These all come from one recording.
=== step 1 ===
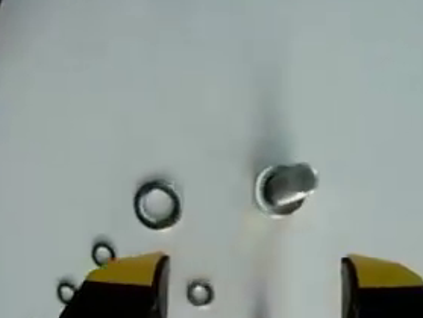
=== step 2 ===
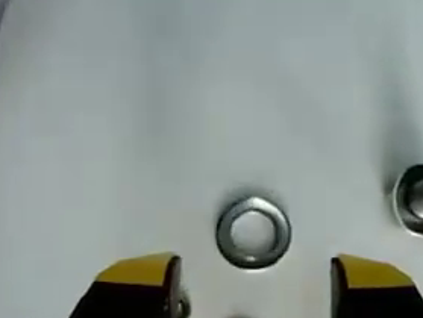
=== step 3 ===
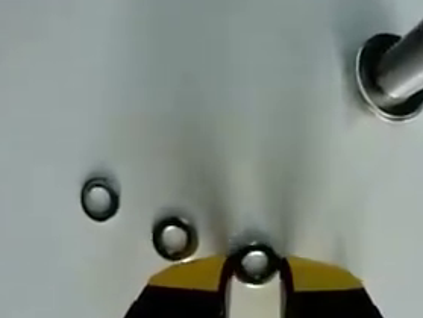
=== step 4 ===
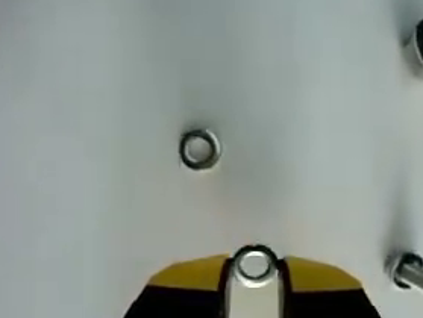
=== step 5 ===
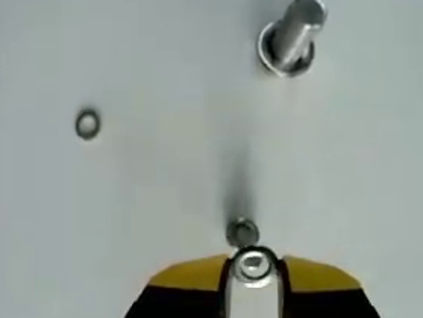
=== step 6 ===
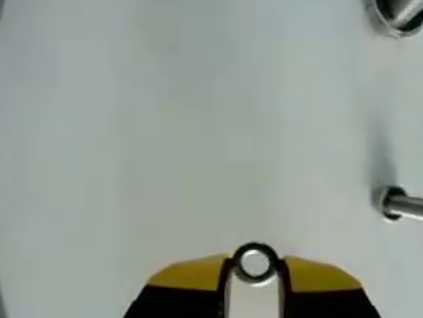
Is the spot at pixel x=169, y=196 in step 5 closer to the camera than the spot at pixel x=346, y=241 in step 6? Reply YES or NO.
NO
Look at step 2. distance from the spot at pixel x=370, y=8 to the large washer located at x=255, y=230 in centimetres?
15.9
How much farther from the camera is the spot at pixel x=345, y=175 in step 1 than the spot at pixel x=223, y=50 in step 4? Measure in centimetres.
8.6
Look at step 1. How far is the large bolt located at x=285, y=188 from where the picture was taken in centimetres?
18.3
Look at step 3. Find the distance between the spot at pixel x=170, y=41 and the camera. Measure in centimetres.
13.8
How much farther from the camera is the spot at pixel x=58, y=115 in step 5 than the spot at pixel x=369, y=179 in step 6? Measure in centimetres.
3.5
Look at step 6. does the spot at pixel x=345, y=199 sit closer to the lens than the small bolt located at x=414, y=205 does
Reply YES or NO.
NO
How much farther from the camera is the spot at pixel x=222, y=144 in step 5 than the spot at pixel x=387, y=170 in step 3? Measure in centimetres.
7.4
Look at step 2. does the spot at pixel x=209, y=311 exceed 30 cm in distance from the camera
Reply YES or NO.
NO
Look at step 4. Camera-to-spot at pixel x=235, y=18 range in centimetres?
15.5
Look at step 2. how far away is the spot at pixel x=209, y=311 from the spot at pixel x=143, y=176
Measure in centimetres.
7.6
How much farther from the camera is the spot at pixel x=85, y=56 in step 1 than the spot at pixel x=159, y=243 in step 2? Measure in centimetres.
9.9
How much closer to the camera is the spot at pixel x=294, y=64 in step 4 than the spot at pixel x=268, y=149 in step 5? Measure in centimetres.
4.9
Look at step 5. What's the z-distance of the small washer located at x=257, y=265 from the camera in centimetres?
12.6
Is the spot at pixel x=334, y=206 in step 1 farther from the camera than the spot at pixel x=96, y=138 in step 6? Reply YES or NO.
YES
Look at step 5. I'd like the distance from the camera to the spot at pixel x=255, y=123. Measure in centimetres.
20.0
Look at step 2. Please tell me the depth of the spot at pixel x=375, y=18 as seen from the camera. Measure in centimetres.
17.4
